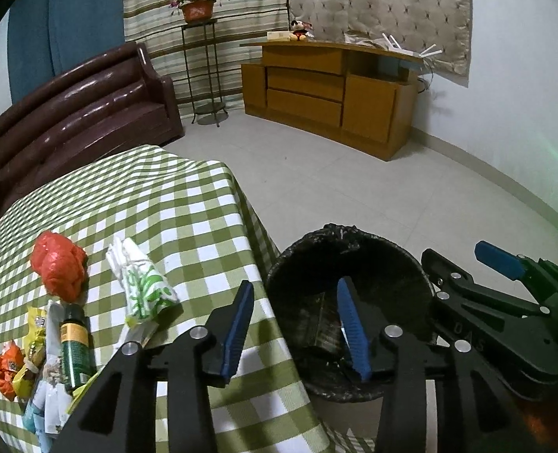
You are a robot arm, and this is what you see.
Give me the range from the camera to the green-and-white tissue pack at (144,280). Report lengths in cm. Return JSON.
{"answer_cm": 13.0}
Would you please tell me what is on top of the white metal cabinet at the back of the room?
The cabinet at the back is actually brown and looks wooden, and it has a few small items on top.
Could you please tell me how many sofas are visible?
There is one sofa visible.
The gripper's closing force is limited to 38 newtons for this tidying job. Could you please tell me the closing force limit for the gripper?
The gripper's closing force is limited to 38 newtons.
distance from camera to the black-lined trash bin at (405,273) (cm)? Return JSON.
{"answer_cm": 28.7}
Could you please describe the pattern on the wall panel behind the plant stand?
It has a pattern of horizontal stripes.
